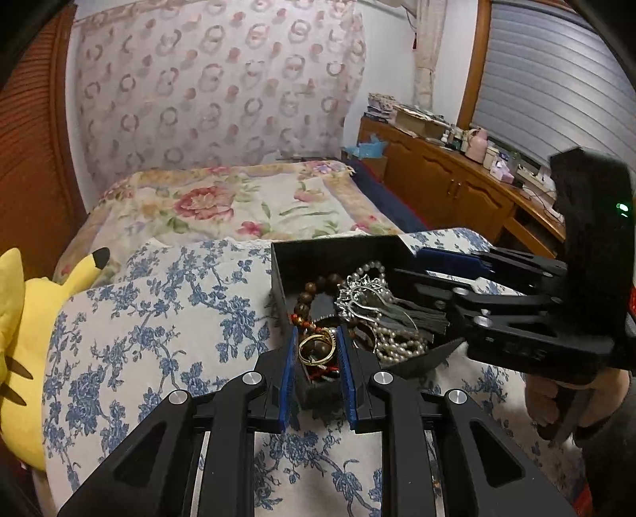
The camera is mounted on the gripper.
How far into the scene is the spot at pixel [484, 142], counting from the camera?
about 116.0 cm
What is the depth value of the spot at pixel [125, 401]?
about 13.2 cm
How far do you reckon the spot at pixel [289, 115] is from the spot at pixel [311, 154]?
about 40.6 cm
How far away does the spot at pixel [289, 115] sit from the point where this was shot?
about 165.7 cm
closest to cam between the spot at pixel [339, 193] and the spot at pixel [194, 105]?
the spot at pixel [339, 193]
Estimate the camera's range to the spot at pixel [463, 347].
about 21.4 cm
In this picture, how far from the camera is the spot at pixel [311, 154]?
about 194.9 cm
